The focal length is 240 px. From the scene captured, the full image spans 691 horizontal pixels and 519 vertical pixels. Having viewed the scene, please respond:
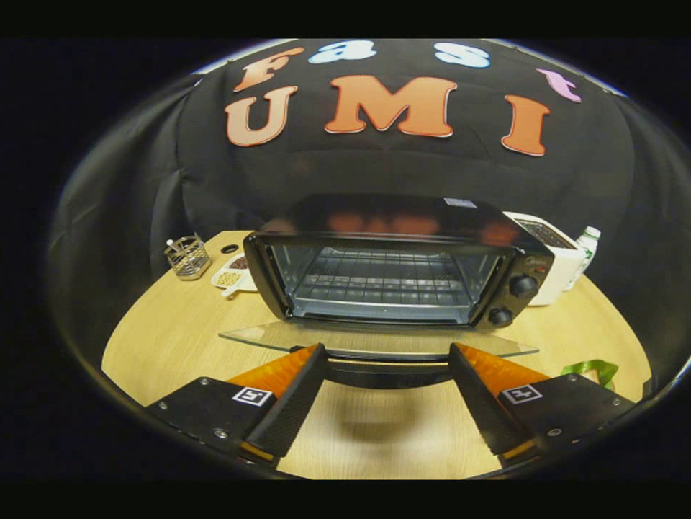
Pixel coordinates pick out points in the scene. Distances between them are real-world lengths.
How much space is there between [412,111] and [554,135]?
464 mm

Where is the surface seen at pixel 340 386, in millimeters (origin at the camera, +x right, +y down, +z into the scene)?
(-14, 186, 263)

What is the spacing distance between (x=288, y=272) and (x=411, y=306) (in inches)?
7.75

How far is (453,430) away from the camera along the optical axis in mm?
182

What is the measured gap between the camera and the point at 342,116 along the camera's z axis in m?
0.577

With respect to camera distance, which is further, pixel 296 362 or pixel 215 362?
pixel 215 362

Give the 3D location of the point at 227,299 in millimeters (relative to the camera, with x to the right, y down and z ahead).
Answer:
(-255, 92, 453)

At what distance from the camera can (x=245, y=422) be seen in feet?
0.183

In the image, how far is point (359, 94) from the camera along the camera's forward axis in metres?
0.521

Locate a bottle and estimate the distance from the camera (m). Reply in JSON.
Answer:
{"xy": [586, 246], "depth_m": 0.287}

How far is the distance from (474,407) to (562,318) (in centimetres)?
43.0

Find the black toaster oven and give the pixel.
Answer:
(393,264)

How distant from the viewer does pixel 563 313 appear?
12.45 inches

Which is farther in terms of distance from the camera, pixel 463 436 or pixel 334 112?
pixel 334 112

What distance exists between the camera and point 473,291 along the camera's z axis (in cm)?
31.4

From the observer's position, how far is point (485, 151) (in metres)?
0.527

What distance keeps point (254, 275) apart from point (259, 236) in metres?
0.068

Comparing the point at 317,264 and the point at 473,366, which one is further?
the point at 317,264

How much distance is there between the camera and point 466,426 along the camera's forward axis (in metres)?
0.182

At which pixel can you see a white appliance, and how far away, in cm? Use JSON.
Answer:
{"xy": [559, 267], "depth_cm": 26.6}

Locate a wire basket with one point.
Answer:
(188, 256)
